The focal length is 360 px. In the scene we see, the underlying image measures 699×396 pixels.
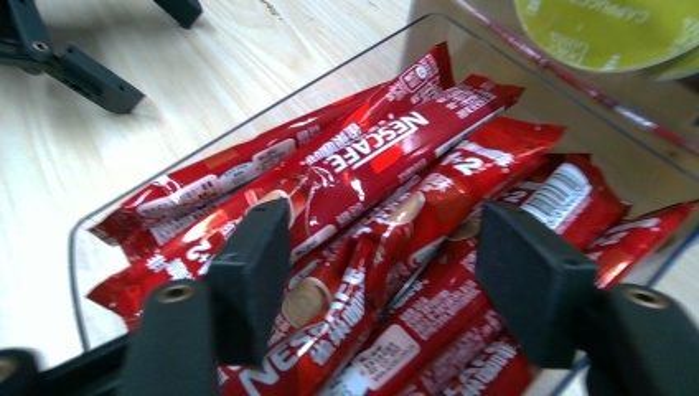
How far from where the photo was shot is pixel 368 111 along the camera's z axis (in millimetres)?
133

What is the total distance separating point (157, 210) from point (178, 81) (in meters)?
0.167

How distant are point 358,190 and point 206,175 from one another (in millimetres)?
49

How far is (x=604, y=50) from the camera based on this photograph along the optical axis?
94mm

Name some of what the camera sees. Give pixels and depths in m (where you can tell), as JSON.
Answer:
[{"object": "clear drawer", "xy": [124, 208]}, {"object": "yellow-green capsule lid", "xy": [612, 27], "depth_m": 0.091}, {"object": "red sachets", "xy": [363, 165], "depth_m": 0.118}]

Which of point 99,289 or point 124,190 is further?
point 124,190

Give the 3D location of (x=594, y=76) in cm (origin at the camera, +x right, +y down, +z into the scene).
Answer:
(6.8, -3.3, 9.8)

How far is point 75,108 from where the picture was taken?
0.725 ft

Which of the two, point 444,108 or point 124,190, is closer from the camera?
point 444,108

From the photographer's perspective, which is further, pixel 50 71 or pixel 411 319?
pixel 50 71

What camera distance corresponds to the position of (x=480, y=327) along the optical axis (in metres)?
0.095

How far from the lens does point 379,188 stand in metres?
0.118

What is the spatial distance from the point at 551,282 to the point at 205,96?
233 mm

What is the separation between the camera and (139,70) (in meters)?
0.247

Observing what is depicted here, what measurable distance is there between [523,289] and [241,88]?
224 millimetres

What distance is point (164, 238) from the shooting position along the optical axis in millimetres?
122

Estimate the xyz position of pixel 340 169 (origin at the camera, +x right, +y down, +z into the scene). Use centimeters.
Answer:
(-0.3, -0.9, 11.8)

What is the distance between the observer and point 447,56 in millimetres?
147
